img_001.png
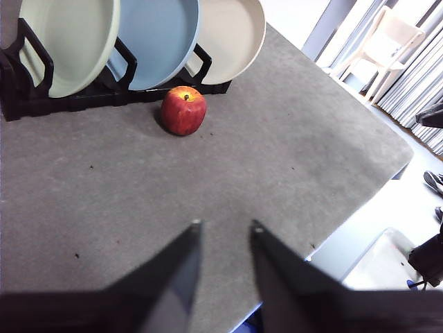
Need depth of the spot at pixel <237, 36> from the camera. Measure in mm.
Roughly 611 mm.
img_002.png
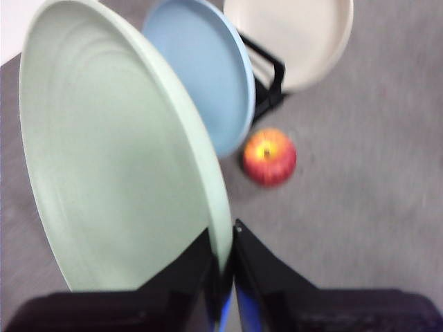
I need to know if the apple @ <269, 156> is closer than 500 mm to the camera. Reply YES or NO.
YES
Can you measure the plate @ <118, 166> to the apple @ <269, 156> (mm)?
It comes to 236 mm.
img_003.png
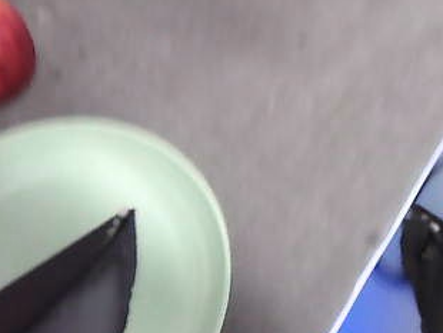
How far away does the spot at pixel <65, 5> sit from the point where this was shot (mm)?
The depth is 508 mm.
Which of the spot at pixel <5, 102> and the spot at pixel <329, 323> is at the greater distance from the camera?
That would be the spot at pixel <5, 102>.
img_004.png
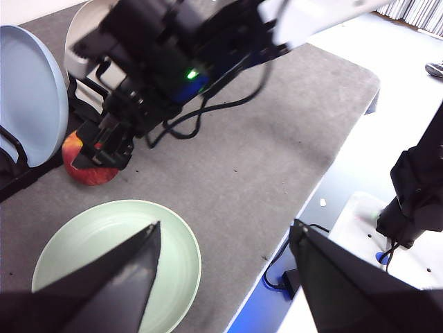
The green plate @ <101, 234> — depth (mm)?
About 440 mm from the camera.
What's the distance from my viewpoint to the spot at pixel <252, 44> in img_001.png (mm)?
It's 590 mm away.
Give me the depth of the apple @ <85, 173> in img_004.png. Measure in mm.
I'd estimate 439 mm.
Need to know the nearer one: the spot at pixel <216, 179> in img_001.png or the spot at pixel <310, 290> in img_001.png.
That's the spot at pixel <310, 290> in img_001.png.
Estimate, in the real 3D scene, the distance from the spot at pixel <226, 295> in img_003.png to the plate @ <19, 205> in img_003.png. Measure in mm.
I'd say 149 mm.
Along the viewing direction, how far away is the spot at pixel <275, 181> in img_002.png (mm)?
Somewhere near 385 mm.
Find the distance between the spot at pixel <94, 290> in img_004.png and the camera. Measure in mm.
It's 80 mm away.
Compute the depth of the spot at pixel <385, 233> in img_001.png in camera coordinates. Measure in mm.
Approximately 557 mm.
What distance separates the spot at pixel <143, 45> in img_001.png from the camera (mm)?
Roughly 515 mm from the viewpoint.
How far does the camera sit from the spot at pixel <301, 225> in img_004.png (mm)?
Roughly 123 mm.
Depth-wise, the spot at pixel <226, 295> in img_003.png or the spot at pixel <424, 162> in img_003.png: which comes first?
The spot at pixel <226, 295> in img_003.png.
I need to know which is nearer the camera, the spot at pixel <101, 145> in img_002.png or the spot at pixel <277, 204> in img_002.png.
The spot at pixel <101, 145> in img_002.png is closer to the camera.
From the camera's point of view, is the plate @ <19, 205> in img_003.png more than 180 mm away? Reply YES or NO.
YES
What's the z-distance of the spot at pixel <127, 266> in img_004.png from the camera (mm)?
About 98 mm from the camera.
